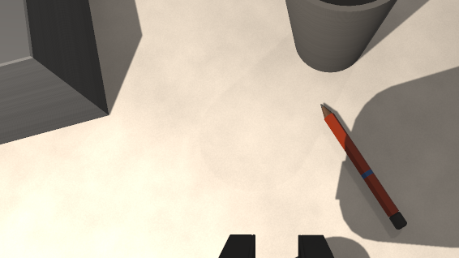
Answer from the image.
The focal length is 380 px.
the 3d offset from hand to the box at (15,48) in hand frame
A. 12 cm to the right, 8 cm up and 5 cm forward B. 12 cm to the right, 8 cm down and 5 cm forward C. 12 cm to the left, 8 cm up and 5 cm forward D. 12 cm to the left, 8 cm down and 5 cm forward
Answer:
C.
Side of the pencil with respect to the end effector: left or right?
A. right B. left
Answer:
A.
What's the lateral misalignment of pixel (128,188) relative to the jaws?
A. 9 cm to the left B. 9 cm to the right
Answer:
A.
